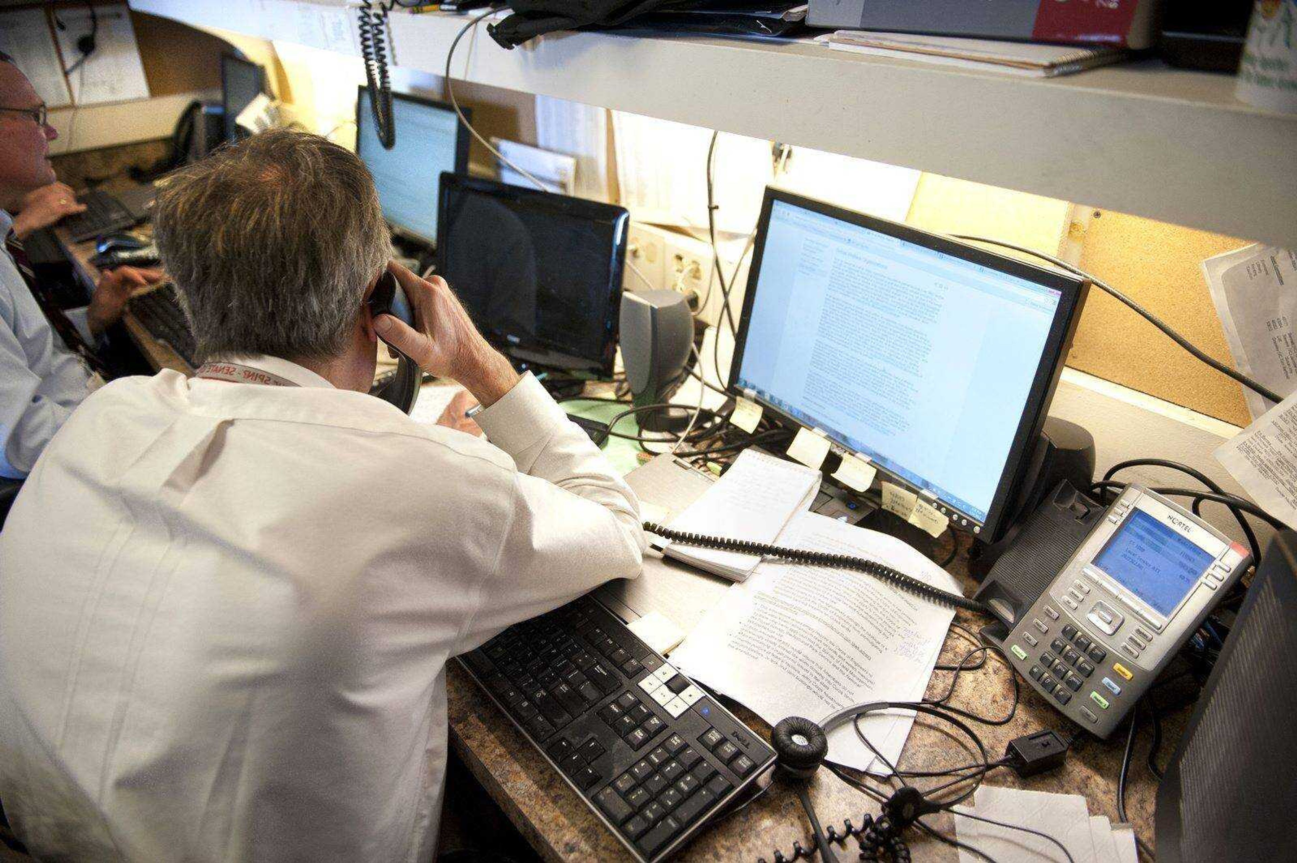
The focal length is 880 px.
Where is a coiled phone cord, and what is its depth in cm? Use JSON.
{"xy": [822, 560], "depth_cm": 115.2}
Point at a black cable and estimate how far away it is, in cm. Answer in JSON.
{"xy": [1138, 311], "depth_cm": 112.2}
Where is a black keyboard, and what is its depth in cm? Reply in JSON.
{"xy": [619, 726], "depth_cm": 94.8}
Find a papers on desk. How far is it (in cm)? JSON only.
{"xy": [827, 636], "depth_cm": 105.6}
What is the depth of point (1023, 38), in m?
0.794
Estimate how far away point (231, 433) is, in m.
0.855
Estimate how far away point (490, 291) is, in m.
1.716
